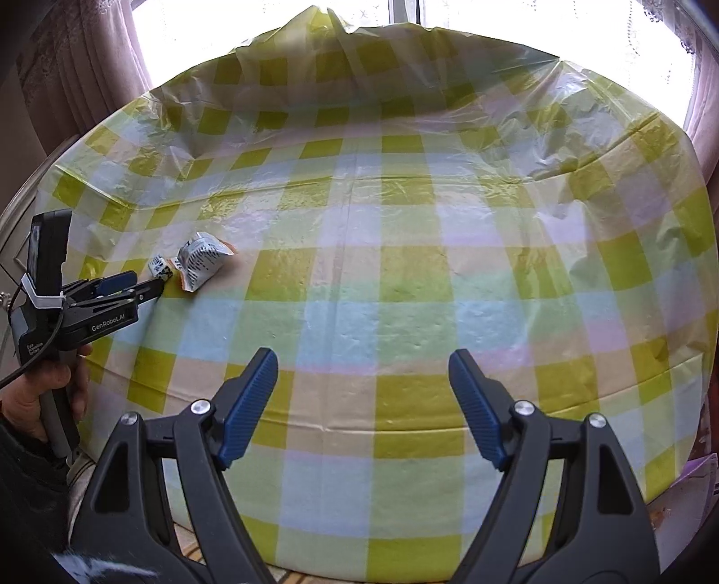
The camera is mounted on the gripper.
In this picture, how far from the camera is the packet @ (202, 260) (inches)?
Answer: 8.8
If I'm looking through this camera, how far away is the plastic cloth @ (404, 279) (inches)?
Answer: 8.5
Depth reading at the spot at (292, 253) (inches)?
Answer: 9.5
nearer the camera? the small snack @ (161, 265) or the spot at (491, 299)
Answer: spot at (491, 299)
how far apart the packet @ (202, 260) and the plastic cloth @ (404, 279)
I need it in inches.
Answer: 7.1
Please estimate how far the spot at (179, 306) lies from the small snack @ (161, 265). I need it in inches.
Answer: 2.3
